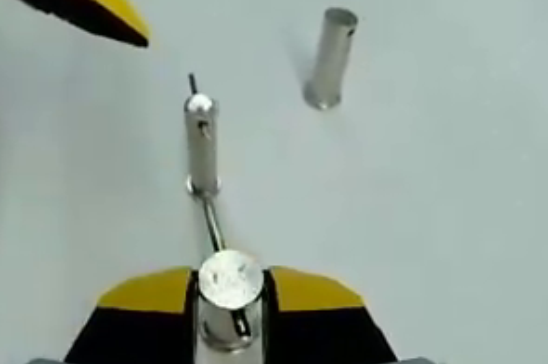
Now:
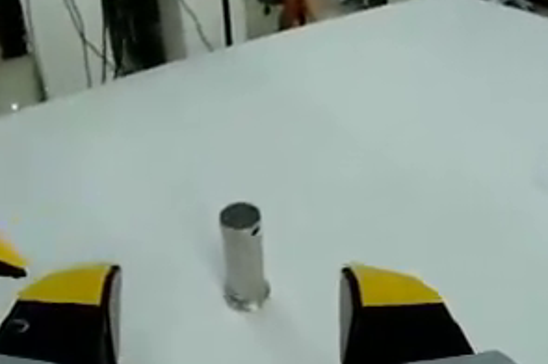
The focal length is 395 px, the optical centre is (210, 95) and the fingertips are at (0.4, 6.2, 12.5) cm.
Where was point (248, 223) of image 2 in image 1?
[348, 22]
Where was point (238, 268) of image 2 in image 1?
[325, 65]
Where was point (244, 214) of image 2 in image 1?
[344, 16]
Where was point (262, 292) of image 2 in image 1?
[334, 98]
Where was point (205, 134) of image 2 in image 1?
out of view
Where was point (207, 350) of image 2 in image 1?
[280, 131]
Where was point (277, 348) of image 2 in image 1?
[340, 147]
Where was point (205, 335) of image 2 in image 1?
[281, 119]
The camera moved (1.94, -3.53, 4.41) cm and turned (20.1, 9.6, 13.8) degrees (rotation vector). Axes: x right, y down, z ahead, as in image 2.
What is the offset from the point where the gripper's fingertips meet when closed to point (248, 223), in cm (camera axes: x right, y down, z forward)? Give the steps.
Same point in image 1: (348, 22)
Lens distortion: too large to triangulate
Estimated depth ≈ 16.9 cm
Right of the camera ≈ 1.7 cm
Down from the camera ≈ 5.7 cm
From the fingertips = (right, down, depth) - fingertips = (1.7, 5.7, 16.9) - (0.4, 6.2, 12.5) = (1.3, -0.5, 4.4) cm
Is that point where the fingertips would close? no
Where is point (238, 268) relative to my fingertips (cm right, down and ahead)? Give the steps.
Same point in image 1: (325, 65)
Lens distortion: too large to triangulate
Estimated depth ≈ 17.9 cm
Right of the camera ≈ 1.4 cm
Down from the camera ≈ 8.4 cm
From the fingertips = (right, down, depth) - fingertips = (1.4, 8.4, 17.9) - (0.4, 6.2, 12.5) = (1.0, 2.2, 5.4) cm
Is that point where the fingertips would close? no
